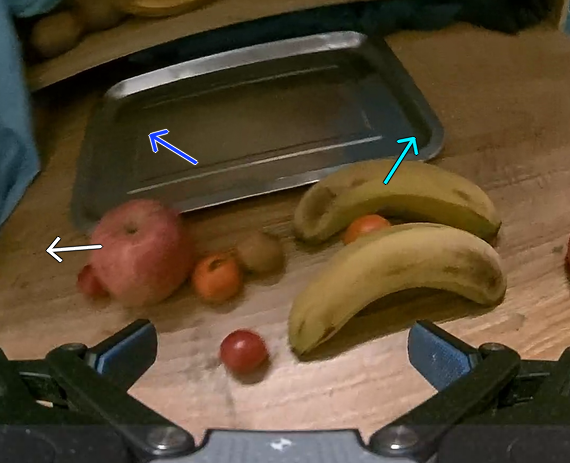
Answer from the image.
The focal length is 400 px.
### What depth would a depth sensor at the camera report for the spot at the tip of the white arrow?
Approximately 11.1 inches

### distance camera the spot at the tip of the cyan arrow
Approximately 11.6 inches

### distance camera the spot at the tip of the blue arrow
Approximately 13.3 inches

